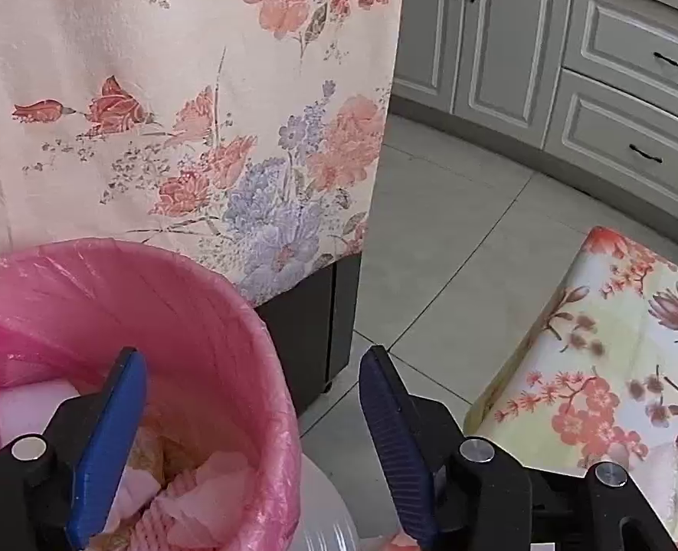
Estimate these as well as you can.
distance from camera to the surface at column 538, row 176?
Somewhere near 161.8cm.
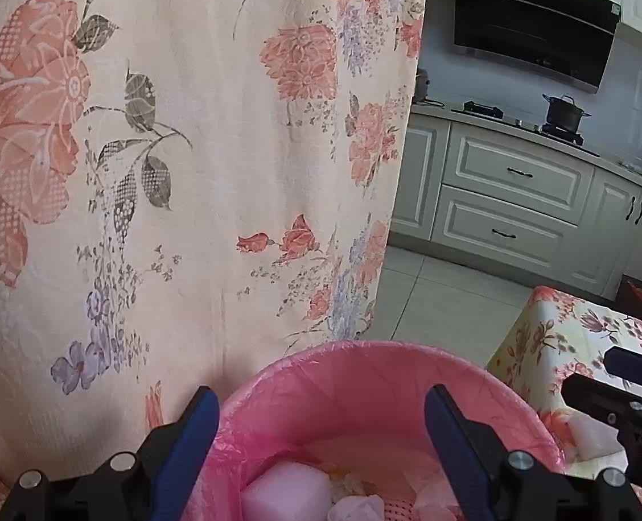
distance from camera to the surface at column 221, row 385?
Somewhere near 26.8cm.
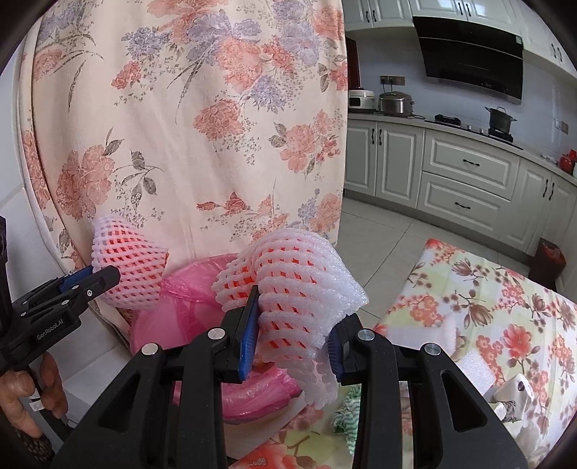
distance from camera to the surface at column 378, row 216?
Somewhere near 169.8cm.
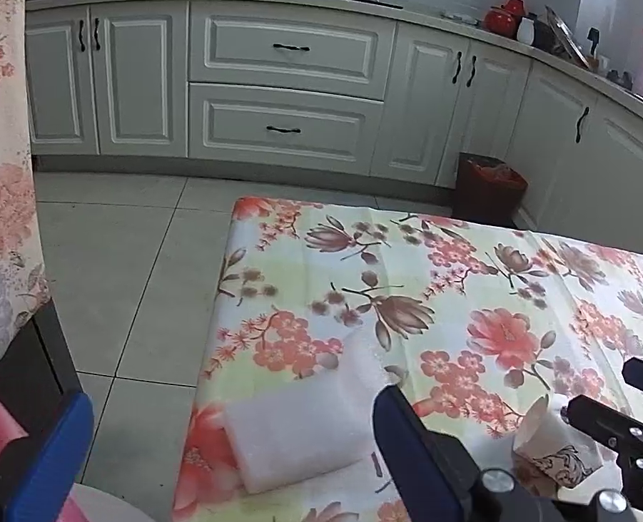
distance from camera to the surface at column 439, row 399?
Somewhere near 30.8cm.
